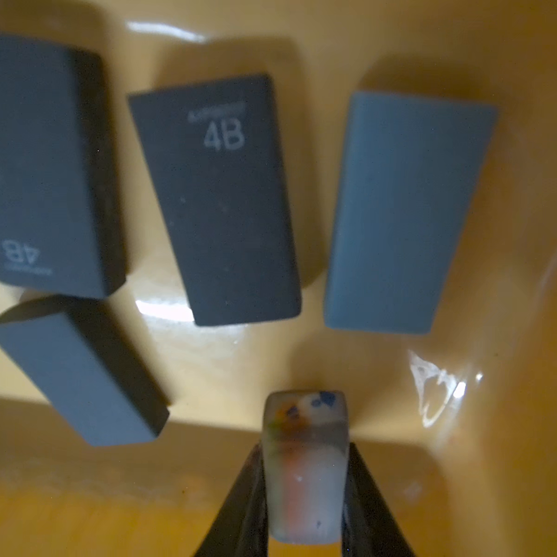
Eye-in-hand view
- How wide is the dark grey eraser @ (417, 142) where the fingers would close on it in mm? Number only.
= 24
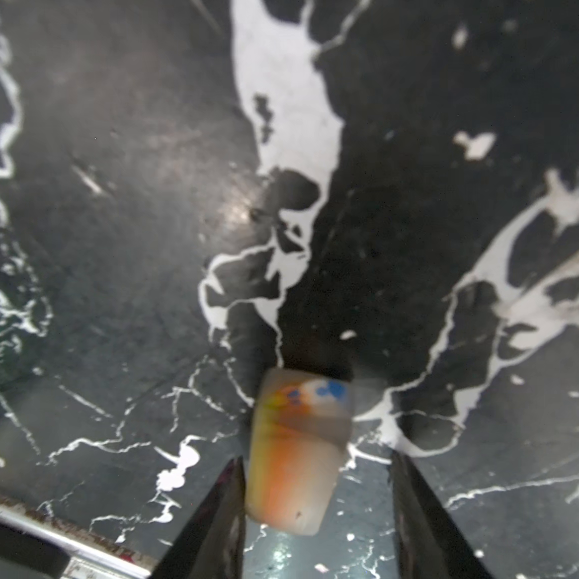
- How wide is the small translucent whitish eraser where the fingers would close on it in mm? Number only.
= 21
